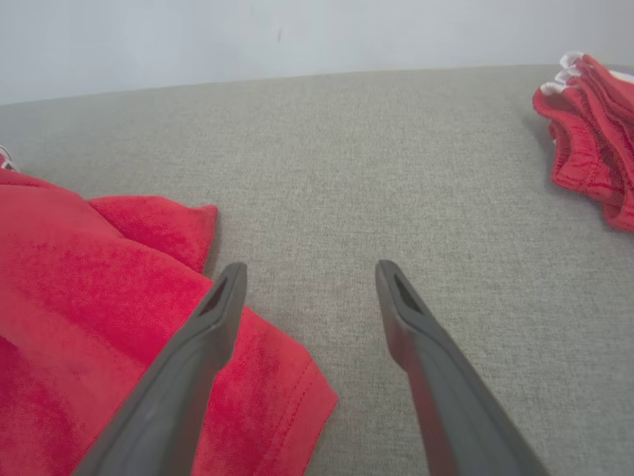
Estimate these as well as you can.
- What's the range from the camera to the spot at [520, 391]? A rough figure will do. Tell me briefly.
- The spot at [520, 391] is at a depth of 13 centimeters.
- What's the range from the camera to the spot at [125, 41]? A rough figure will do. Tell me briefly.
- The spot at [125, 41] is at a depth of 52 centimeters.
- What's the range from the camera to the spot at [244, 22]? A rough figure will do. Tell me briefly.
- The spot at [244, 22] is at a depth of 49 centimeters.
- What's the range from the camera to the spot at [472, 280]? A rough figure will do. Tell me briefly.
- The spot at [472, 280] is at a depth of 17 centimeters.
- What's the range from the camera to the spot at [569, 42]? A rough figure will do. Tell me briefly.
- The spot at [569, 42] is at a depth of 45 centimeters.
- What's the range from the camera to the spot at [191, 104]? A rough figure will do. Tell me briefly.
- The spot at [191, 104] is at a depth of 34 centimeters.
